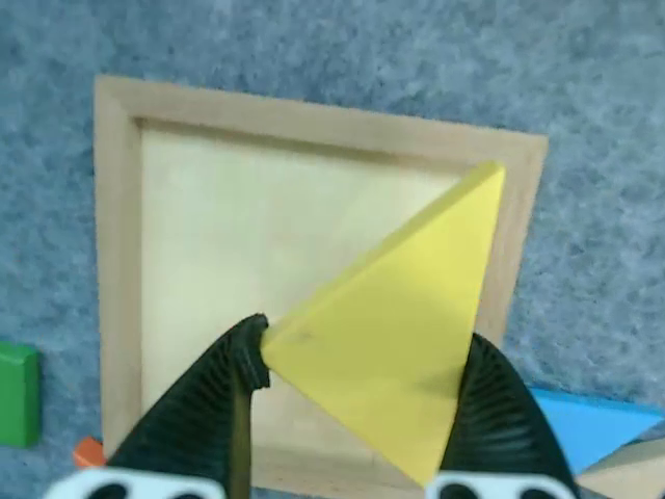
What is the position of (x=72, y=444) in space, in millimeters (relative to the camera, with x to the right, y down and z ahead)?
(-102, 73, 175)

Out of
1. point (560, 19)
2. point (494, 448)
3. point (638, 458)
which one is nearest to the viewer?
point (494, 448)

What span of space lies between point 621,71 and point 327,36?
0.265 feet

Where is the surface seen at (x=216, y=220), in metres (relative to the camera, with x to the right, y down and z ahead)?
(-0.040, -0.009, 0.145)

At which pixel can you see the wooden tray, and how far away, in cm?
[116, 270], 15.0 cm

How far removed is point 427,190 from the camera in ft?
0.443

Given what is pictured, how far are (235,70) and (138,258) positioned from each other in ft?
0.214

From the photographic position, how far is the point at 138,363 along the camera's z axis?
0.514ft

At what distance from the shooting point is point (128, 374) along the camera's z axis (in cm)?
15.8

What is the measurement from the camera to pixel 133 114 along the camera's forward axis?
0.139m

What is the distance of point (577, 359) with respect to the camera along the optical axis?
14.6cm

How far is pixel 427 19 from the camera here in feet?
0.423

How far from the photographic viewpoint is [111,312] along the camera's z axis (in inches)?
6.04

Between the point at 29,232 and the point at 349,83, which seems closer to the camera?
the point at 349,83

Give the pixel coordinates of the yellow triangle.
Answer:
[400,334]

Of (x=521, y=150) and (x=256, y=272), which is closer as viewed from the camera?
(x=521, y=150)

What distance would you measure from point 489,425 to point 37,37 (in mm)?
162

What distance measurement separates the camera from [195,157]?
14.0 cm

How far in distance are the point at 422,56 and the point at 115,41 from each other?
90 millimetres
